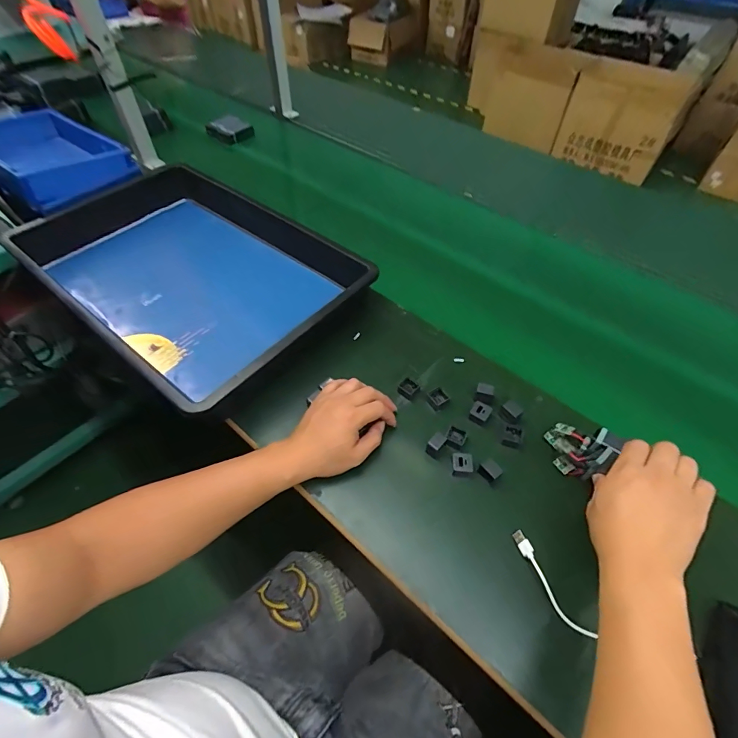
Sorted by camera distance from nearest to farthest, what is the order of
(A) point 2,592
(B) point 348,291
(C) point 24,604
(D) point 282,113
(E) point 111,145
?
1. (A) point 2,592
2. (C) point 24,604
3. (B) point 348,291
4. (E) point 111,145
5. (D) point 282,113

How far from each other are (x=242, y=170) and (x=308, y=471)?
1.190 m

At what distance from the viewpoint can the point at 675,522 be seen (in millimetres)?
364

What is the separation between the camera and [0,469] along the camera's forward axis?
1180 mm

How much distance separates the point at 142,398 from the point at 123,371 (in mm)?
159

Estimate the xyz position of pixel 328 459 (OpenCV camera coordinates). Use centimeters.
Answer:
(-4.8, 10.7, 48.5)

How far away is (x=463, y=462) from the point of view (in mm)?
514

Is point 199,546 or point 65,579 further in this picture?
point 199,546

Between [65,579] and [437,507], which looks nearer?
[65,579]

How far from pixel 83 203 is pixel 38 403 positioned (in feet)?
2.314

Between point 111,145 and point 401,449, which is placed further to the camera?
point 111,145

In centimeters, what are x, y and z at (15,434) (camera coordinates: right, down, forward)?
(-101.0, 18.7, 118.0)

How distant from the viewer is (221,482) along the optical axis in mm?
457

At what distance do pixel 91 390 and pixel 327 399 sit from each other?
1.038 meters

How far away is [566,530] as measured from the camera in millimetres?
468

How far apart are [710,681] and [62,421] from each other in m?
1.492

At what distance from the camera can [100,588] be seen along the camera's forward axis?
1.288ft

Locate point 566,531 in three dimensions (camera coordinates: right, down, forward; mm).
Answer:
(227, 187, 466)

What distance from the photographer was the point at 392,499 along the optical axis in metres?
0.516

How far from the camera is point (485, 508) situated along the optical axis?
49.6 cm

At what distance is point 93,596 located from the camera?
38.8cm

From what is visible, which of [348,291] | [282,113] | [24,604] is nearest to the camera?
[24,604]

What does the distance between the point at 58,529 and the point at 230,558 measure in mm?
582
